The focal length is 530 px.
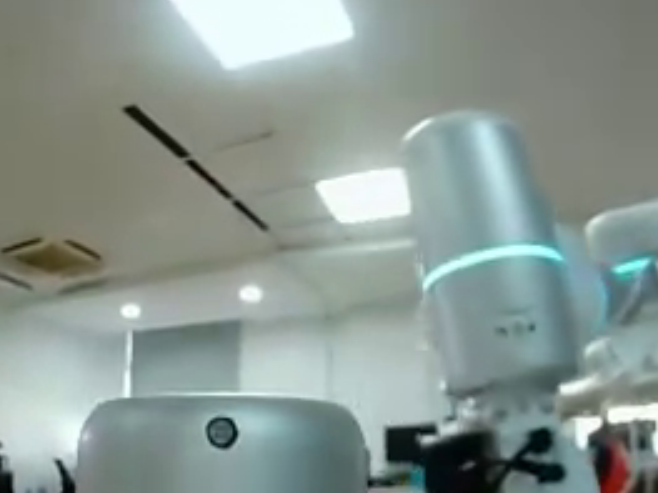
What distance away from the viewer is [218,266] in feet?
14.846

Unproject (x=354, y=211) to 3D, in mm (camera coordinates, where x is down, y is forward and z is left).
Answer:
(-250, 3767, -180)

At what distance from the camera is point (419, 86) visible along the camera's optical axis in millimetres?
2582

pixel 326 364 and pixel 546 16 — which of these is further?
pixel 326 364

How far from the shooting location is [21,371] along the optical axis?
4.779 meters

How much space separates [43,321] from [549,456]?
596.9cm

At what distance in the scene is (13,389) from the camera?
4635 mm

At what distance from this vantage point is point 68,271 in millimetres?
4444

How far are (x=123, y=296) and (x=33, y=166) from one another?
2308mm

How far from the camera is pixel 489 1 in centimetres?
202.7

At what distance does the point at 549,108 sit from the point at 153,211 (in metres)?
2.653

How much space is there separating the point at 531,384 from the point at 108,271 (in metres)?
4.799

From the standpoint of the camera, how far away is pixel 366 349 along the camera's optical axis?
17.292 ft

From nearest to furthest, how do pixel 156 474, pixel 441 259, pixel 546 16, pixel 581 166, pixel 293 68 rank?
pixel 156 474, pixel 441 259, pixel 546 16, pixel 293 68, pixel 581 166

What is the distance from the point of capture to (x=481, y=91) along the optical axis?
8.546 ft

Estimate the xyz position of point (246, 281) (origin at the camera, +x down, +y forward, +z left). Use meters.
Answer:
(0.317, 4.786, 0.748)

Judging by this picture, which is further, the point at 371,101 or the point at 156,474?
the point at 371,101

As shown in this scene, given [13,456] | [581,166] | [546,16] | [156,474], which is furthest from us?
[13,456]

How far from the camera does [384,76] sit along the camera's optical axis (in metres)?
2.506

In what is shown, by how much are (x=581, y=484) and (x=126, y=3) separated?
7.258ft

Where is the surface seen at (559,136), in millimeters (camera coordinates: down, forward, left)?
(-703, 2929, -1379)

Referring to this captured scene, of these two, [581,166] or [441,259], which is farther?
[581,166]

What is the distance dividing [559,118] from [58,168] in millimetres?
2939
